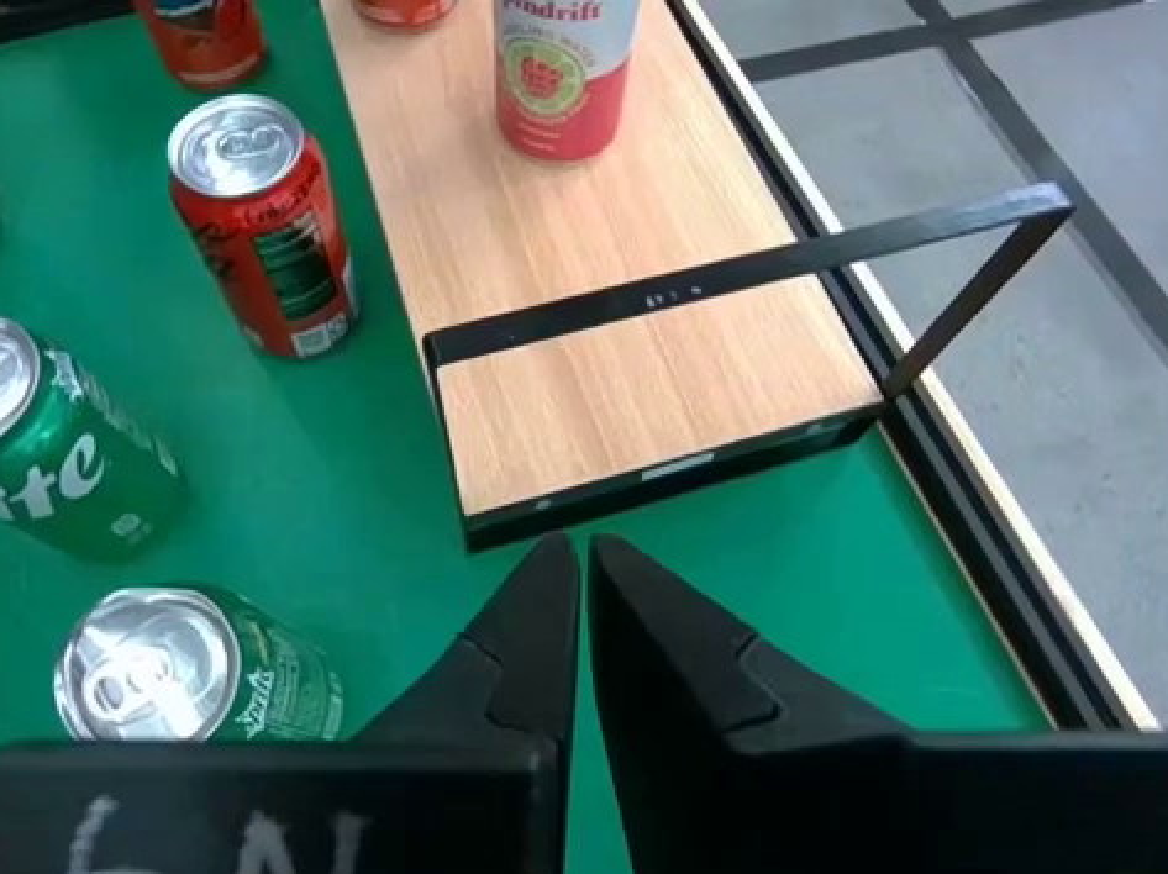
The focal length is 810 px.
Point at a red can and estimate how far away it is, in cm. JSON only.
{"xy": [208, 38], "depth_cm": 46.1}
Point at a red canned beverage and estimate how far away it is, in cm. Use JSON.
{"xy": [253, 181], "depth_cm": 31.5}
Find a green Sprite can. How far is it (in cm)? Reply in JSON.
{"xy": [11, 430], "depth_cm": 27.0}
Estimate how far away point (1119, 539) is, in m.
1.217
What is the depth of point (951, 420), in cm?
38.9
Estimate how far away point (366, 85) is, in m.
0.440
